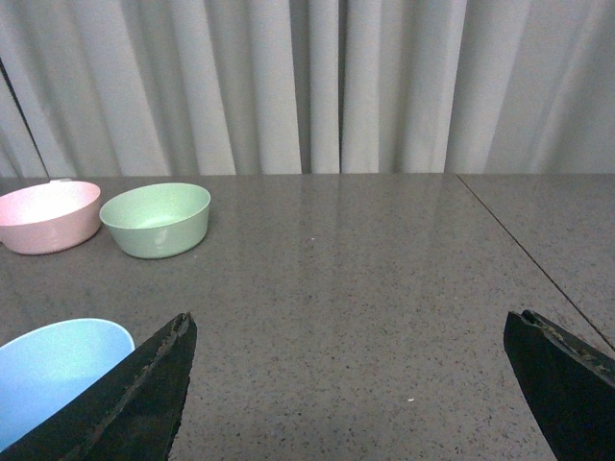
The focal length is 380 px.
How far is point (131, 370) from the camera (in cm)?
7.4
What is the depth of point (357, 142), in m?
0.623
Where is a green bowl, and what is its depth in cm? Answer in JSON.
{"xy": [159, 218], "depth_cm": 48.8}
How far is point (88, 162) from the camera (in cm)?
66.1
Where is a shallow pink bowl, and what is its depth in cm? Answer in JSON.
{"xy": [31, 213], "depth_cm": 47.5}
